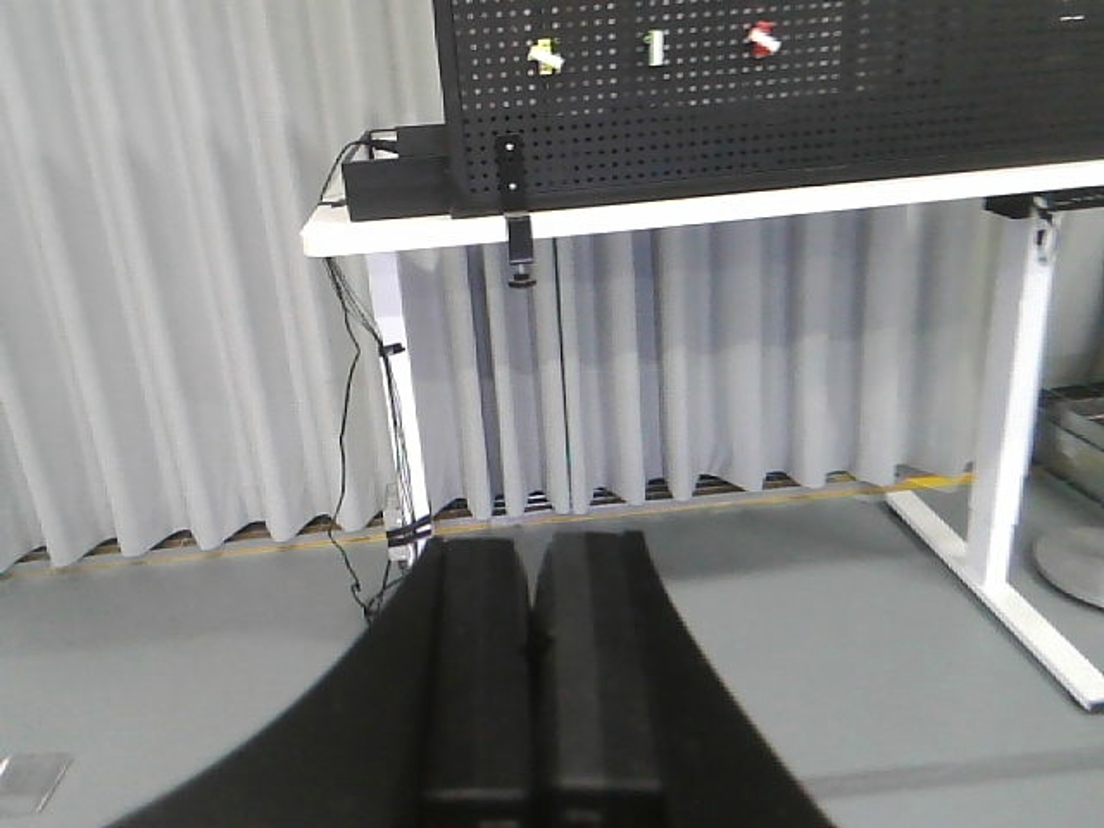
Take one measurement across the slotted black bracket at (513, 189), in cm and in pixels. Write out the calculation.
Physical size ≈ 18.0 cm
Endpoints: (507, 133), (524, 286)
Size in the image = √((524 - 507)² + (286 - 133)²) = 154 px
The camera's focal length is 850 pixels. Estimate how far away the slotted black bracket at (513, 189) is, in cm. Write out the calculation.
Depth = focal length · physical size / size in the image = 850 · 18.0 / 154 = 99.4 cm
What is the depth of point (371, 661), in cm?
8.4
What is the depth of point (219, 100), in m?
1.625
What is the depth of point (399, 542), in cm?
143.3
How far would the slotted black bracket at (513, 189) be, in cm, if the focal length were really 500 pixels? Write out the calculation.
Depth = focal length · physical size / size in the image = 500 · 18.0 / 154 = 58.4 cm
